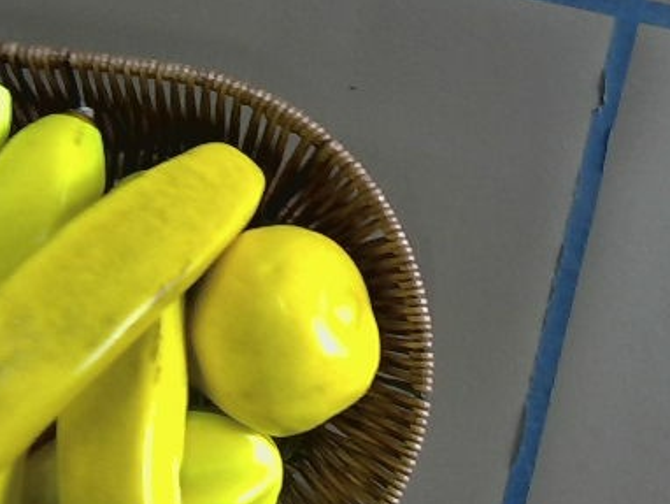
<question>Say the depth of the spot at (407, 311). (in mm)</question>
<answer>about 318 millimeters</answer>
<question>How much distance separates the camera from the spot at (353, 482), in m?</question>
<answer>about 0.33 meters</answer>
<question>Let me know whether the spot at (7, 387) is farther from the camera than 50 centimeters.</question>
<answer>no</answer>
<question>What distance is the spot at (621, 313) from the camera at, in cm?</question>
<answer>about 35 centimeters</answer>
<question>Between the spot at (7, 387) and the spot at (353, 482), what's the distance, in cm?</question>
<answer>about 16 centimeters</answer>
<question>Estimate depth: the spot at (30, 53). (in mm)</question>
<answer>about 314 millimeters</answer>
